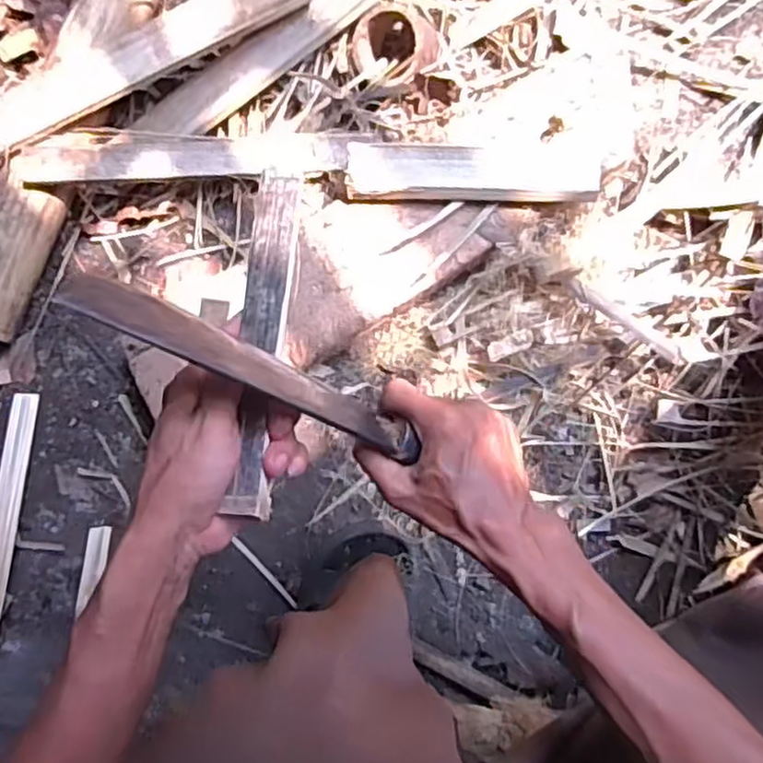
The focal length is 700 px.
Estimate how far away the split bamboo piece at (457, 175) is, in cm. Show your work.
Edge pixels: (345, 170), (600, 175)
Actual span ≈ 23.5 cm
Span in pixels = sqrt((600 - 345)^2 + (175 - 170)^2) = 255 px
Distance from the camera = focal length * actual span / span in pixels = 700 * 23.5 / 255 = 64.5 cm
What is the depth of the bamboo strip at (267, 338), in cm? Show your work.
Edge pixels: (280, 176), (245, 517)
Actual span ≈ 21.2 cm
Span in pixels = sqrt((280 - 245)^2 + (517 - 176)^2) = 343 px
Distance from the camera = focal length * actual span / span in pixels = 700 * 21.2 / 343 = 43.3 cm
